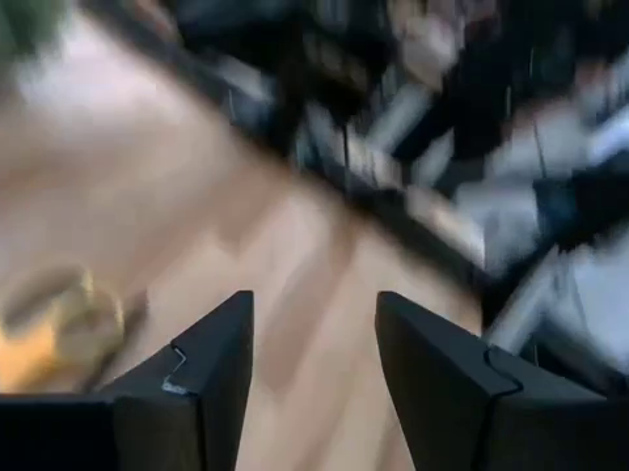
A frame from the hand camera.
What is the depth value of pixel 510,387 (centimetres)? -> 6.2 centimetres.
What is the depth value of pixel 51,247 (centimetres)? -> 30.6 centimetres.
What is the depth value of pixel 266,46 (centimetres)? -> 29.3 centimetres.
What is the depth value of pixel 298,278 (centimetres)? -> 42.6 centimetres.
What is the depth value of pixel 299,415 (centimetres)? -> 32.4 centimetres.
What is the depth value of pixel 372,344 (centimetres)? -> 41.8 centimetres.
